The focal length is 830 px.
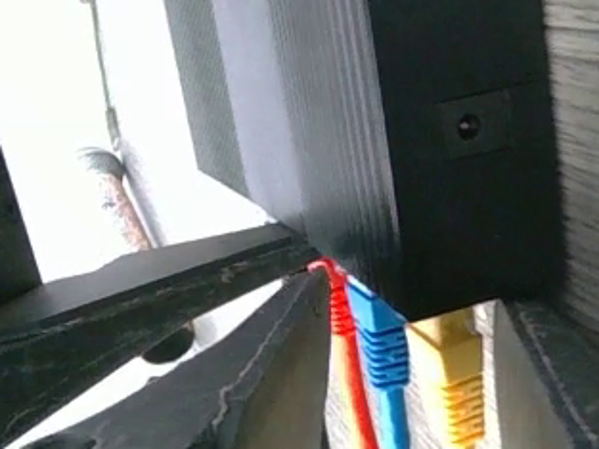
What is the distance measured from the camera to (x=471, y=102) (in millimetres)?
117

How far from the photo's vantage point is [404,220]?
0.394 ft

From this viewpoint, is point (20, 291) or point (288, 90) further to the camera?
point (20, 291)

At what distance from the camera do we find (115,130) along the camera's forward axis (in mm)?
711

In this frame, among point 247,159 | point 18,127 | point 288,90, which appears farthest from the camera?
point 18,127

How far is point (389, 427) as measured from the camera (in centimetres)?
17.9

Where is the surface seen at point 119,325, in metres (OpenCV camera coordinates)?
(-0.033, 0.019, 0.162)

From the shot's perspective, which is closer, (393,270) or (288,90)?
(393,270)

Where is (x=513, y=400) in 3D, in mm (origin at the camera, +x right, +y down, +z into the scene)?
(30, 24, 113)

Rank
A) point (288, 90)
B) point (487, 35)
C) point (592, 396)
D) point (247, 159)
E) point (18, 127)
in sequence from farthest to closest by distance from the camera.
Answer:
point (18, 127)
point (247, 159)
point (288, 90)
point (487, 35)
point (592, 396)

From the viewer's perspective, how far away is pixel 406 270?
0.123m

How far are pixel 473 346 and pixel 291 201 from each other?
0.159 ft

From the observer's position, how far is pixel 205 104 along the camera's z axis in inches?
8.57

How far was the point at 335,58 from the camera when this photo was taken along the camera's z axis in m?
0.126

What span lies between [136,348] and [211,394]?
0.073 metres

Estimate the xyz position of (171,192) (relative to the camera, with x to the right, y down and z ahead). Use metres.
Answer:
(-0.075, -0.020, 0.516)

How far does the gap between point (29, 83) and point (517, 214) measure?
67.9 cm

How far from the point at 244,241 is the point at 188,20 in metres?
0.066

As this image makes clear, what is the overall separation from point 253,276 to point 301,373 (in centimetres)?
5.3

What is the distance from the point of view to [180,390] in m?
0.096

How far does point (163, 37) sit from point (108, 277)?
24.9 cm

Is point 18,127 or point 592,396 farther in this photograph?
point 18,127

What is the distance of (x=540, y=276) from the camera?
0.426 feet
